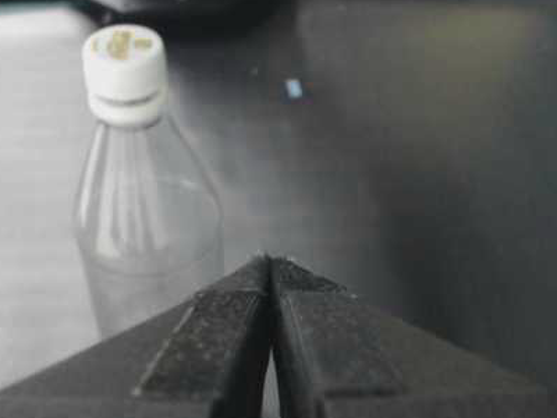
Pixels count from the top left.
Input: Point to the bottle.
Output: <146, 230>
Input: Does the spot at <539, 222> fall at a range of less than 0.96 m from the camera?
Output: Yes
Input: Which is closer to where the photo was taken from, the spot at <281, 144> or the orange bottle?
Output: Orange bottle not found
